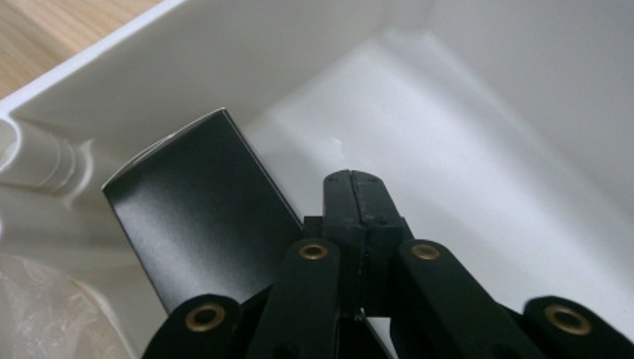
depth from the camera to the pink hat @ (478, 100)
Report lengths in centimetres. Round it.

not in view

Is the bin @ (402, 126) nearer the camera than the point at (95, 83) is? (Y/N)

N

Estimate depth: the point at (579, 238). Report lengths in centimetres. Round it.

15 cm

